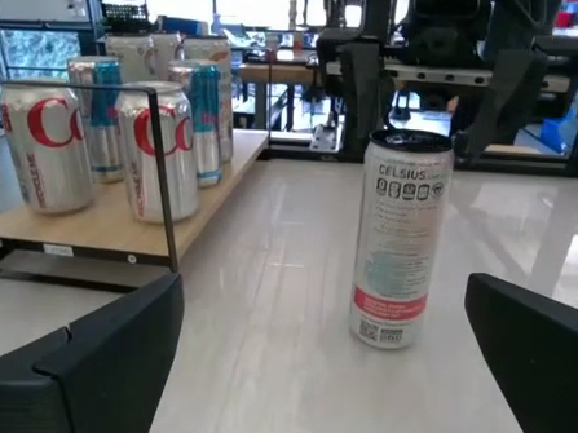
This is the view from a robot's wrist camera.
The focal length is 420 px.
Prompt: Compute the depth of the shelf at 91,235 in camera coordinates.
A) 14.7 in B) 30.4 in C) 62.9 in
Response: A) 14.7 in

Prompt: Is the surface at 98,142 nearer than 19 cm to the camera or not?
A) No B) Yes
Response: A) No

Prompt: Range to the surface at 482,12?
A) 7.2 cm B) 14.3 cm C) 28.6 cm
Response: C) 28.6 cm

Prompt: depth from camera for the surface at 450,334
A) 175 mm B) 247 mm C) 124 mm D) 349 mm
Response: D) 349 mm

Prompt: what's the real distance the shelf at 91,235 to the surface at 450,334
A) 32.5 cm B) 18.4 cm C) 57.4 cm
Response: A) 32.5 cm

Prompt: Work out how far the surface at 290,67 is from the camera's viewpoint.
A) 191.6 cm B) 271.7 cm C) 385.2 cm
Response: A) 191.6 cm

